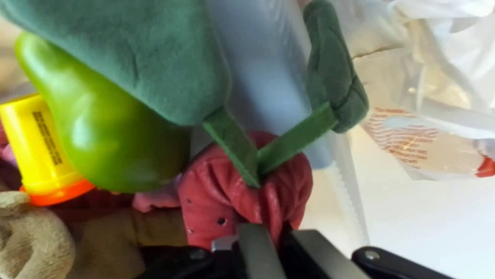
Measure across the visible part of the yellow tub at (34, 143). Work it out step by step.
Physical span ≈ 5.8 cm
Edge pixels: (7, 102), (65, 201)
Apparent span = √((65 − 7)² + (201 − 102)²) = 115 px
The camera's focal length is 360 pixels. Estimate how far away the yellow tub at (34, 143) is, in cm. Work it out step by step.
Depth = focal length × physical span ÷ apparent span = 360 × 5.8 ÷ 115 = 18.2 cm
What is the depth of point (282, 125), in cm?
20.1
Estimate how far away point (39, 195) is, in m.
0.194
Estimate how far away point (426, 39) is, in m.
0.197
